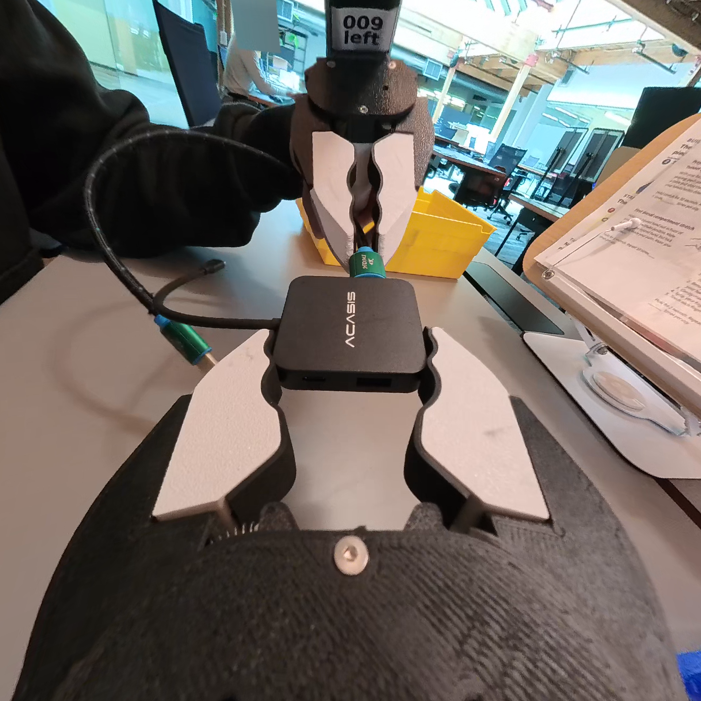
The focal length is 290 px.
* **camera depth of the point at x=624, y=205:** 33.0 cm
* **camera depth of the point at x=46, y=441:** 17.8 cm
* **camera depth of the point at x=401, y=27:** 494.2 cm
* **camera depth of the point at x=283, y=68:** 446.6 cm
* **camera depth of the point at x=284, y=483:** 7.7 cm
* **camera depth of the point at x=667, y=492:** 28.0 cm
